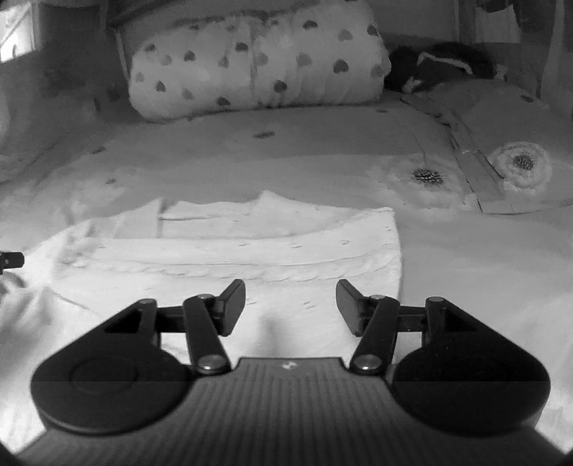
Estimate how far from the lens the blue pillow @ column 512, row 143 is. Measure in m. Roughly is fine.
0.32

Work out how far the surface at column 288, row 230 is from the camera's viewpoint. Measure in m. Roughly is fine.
0.28

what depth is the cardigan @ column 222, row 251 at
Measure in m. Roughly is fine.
0.24

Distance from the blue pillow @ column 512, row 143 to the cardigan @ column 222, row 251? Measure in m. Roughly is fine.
0.47

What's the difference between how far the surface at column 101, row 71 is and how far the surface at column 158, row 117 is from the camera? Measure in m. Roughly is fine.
0.22

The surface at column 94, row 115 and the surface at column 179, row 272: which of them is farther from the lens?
surface at column 94, row 115

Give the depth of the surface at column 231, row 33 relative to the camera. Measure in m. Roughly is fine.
0.64

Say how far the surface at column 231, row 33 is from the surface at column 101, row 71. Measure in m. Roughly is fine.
0.99

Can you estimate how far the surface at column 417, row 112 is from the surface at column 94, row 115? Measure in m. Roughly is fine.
1.50

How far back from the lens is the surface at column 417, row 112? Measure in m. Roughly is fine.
0.66

